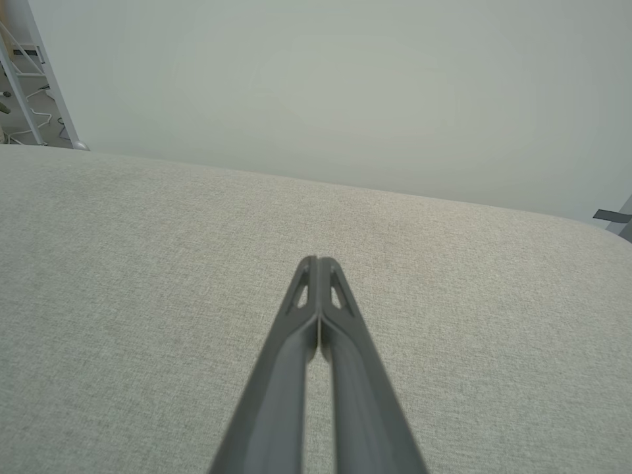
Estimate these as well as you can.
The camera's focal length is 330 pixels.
point <101, 310> camera depth: 24.9 centimeters
front-most of point <455, 30>, point <473, 413>: point <473, 413>
point <518, 258> distance from viewpoint: 35.0 centimeters
